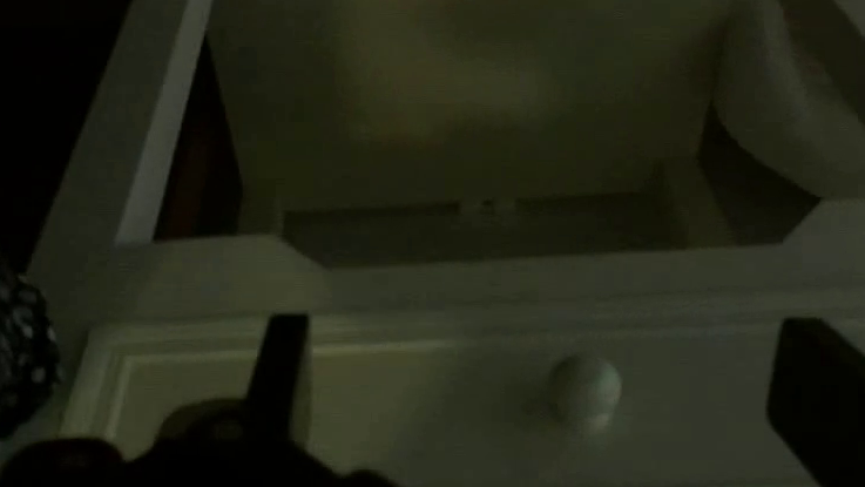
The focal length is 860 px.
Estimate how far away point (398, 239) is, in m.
0.646
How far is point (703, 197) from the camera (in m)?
0.607
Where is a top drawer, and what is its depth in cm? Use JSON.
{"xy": [428, 437], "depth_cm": 23.8}
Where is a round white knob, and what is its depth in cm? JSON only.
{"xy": [585, 393], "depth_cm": 22.6}
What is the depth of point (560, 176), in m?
0.648
